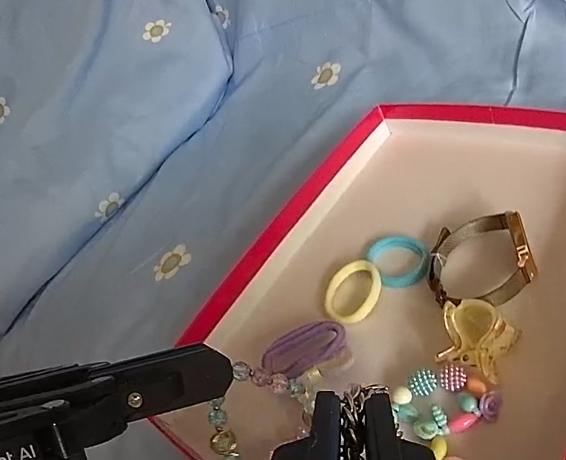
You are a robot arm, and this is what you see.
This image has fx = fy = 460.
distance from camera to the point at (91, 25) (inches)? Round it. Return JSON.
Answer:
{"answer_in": 28}
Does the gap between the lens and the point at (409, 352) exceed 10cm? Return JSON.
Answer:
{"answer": true}
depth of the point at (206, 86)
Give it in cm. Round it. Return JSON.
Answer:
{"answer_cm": 73}
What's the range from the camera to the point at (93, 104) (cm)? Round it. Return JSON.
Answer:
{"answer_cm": 68}
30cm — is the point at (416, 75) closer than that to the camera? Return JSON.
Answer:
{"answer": false}
